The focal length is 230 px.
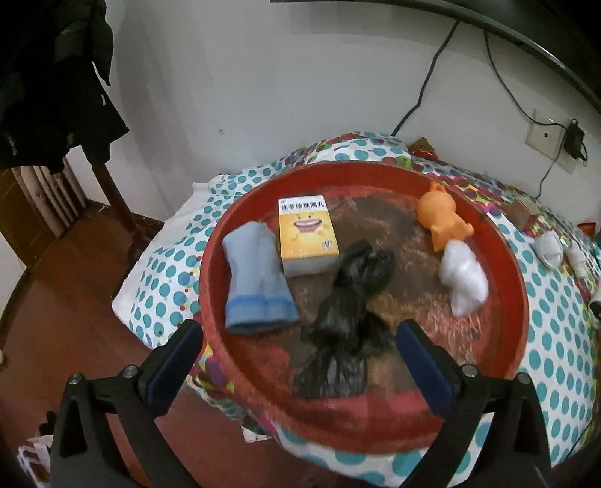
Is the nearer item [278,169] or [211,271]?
[211,271]

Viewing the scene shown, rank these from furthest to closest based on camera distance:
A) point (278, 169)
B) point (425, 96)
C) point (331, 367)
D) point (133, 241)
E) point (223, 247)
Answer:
point (133, 241) > point (278, 169) > point (425, 96) > point (223, 247) > point (331, 367)

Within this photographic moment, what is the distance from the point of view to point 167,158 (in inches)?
27.73

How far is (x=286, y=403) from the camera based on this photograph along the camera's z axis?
5.60 inches

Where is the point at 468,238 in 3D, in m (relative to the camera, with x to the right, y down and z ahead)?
(0.217, -0.022, 0.239)

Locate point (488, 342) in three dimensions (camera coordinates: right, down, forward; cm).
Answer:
(18.0, 8.4, 15.4)

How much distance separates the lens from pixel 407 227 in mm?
259

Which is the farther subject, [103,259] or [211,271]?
[103,259]

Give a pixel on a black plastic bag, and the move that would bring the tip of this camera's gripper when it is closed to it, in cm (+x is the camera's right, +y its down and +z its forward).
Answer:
(349, 300), offset (3.8, -0.1, 3.6)

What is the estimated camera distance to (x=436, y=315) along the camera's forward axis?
18.3 centimetres

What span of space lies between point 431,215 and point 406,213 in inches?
2.00

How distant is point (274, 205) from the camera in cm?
28.1

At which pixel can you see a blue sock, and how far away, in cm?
(255, 274), 17.2 cm

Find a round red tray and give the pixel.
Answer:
(518, 293)

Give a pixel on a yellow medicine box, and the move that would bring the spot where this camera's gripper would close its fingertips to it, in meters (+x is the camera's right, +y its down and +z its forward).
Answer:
(306, 233), offset (0.007, -0.055, 0.084)

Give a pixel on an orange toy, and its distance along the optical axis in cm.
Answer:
(441, 218), 20.9 cm

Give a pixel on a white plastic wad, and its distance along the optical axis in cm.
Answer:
(464, 278), 16.8 cm

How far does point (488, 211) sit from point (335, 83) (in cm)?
36.9

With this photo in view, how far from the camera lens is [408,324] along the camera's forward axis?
3.83 inches

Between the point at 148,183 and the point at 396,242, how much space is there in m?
1.062

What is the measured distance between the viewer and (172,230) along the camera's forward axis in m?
0.489

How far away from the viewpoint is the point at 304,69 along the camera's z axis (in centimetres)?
36.0

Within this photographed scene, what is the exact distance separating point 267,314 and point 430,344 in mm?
112
